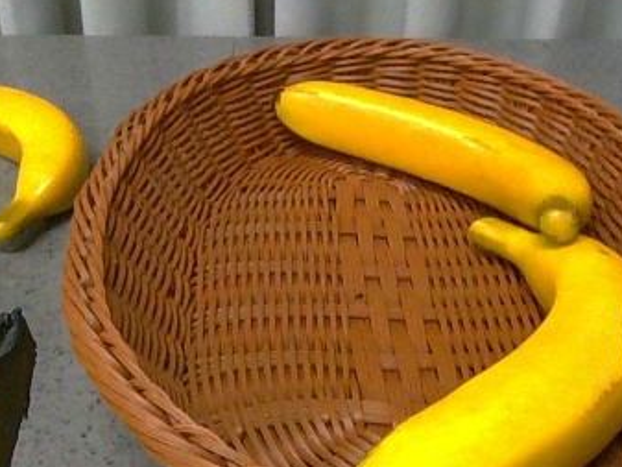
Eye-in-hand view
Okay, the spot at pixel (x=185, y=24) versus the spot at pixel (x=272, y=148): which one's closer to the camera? The spot at pixel (x=272, y=148)
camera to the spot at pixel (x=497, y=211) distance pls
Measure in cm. 40 centimetres
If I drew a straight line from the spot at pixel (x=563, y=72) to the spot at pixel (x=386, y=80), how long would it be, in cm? 22 centimetres
